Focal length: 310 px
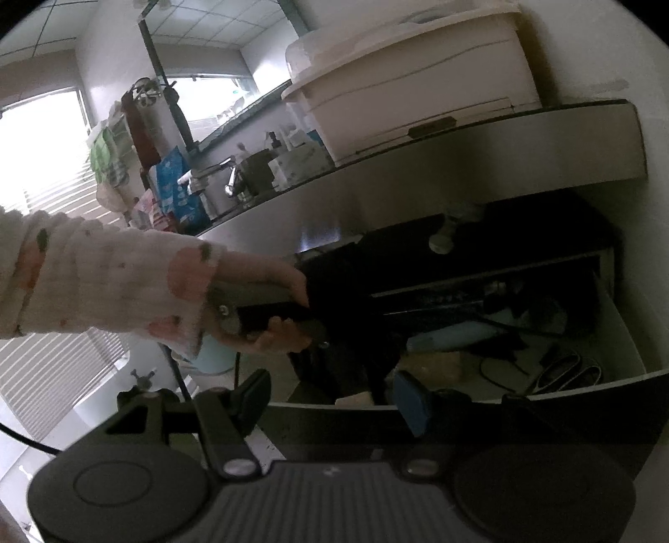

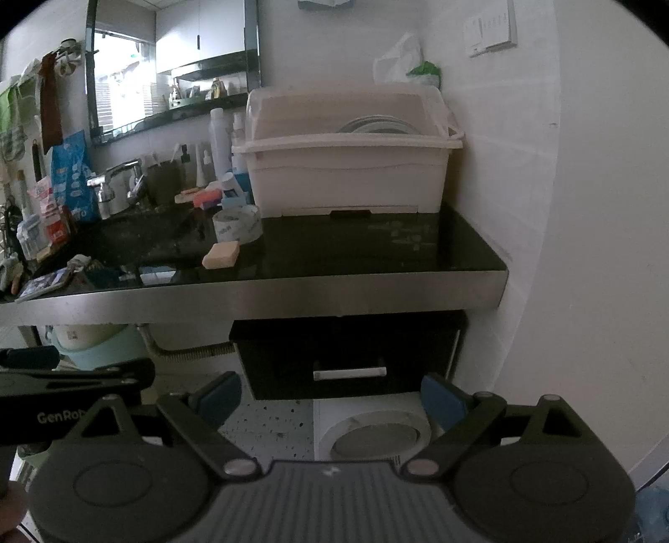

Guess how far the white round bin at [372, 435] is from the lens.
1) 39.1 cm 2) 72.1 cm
2) 72.1 cm
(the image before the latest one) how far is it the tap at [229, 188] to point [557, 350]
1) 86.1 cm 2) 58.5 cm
1) 86.1 cm
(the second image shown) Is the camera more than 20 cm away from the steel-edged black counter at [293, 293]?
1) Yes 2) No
1) Yes
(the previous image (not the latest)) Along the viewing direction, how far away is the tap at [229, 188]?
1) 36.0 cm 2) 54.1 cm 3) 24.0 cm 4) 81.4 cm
4) 81.4 cm
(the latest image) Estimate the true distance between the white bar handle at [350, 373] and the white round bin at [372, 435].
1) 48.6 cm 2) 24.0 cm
2) 24.0 cm
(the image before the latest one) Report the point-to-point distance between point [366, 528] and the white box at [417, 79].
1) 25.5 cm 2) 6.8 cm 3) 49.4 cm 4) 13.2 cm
3) 49.4 cm
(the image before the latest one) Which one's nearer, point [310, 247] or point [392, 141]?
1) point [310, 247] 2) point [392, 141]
1) point [310, 247]
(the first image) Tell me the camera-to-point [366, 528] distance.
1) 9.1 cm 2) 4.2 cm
2) 4.2 cm
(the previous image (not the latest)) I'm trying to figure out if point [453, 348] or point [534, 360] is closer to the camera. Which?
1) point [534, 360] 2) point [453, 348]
1) point [534, 360]
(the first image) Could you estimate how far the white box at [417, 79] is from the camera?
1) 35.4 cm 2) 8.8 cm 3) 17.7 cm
1) 35.4 cm
